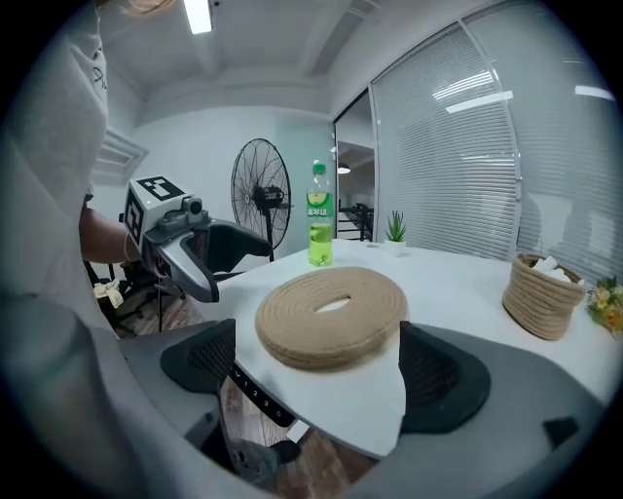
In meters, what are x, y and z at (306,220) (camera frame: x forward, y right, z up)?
(2.059, -0.088, 0.413)

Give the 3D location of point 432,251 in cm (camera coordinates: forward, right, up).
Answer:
(44.3, 43.3, -0.8)

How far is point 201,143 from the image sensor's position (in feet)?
4.671

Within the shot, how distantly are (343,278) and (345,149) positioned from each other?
237.5 centimetres

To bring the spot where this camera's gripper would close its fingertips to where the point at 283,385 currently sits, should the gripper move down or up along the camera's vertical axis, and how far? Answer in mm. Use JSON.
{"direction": "down", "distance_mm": 61}

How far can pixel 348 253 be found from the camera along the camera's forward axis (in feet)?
1.485

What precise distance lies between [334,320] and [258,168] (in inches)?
42.11

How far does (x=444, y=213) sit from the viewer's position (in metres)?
0.753

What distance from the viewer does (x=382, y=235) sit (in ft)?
4.403

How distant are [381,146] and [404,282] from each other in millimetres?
1434

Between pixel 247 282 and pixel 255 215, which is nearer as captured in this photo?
pixel 247 282

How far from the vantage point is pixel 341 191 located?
7.035 feet

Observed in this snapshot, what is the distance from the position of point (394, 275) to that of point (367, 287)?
4.71 inches

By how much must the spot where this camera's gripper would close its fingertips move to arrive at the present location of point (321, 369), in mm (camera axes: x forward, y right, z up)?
(5, 15, -56)

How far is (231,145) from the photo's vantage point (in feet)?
5.087

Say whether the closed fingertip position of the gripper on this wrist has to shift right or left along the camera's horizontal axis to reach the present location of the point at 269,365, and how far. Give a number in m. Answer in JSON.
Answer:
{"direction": "left", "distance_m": 0.034}

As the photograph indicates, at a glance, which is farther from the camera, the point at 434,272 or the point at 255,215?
the point at 255,215

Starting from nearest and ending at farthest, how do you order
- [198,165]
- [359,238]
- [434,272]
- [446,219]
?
[434,272] < [446,219] < [198,165] < [359,238]

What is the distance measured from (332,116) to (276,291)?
2619 mm

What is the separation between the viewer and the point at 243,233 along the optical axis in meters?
0.212

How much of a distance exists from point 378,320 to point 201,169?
2.354 meters

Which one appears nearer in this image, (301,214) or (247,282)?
(247,282)

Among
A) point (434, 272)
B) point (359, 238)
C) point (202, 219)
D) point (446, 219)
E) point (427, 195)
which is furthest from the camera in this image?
point (359, 238)

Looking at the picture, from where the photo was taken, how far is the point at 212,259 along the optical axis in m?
0.216

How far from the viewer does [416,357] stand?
0.055m

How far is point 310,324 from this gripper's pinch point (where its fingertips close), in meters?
0.061

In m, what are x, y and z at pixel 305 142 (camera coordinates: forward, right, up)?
(1.785, -0.100, 1.492)
